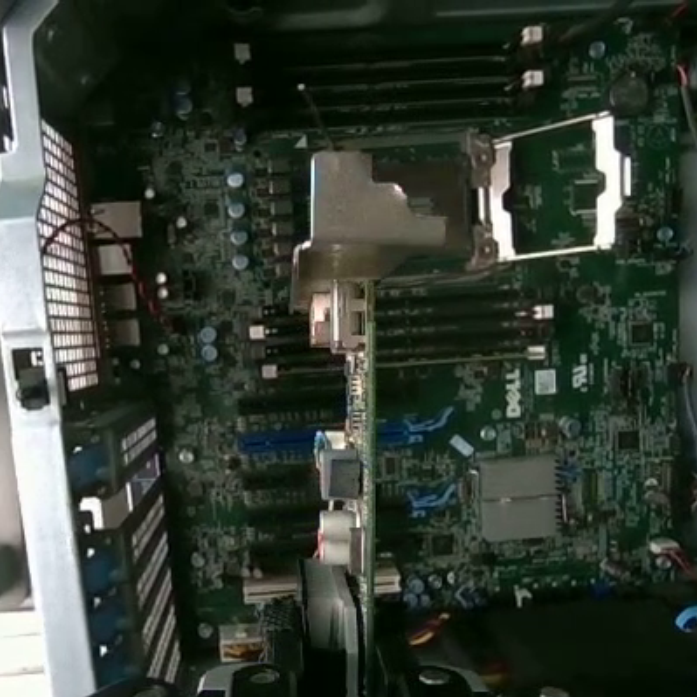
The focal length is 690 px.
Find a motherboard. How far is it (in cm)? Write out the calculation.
Position in the image: (519, 423)
Endpoints: (378, 44), (410, 606)
Span in pixels = sqrt((410 - 378)^2 + (606 - 44)^2) = 563 px
Real span: about 29.7 cm
Depth = focal length * real span / span in pixels = 690 * 29.7 / 563 = 36.4 cm
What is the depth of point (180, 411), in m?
0.373
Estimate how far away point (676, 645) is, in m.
0.299
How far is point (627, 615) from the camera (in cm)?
34.3
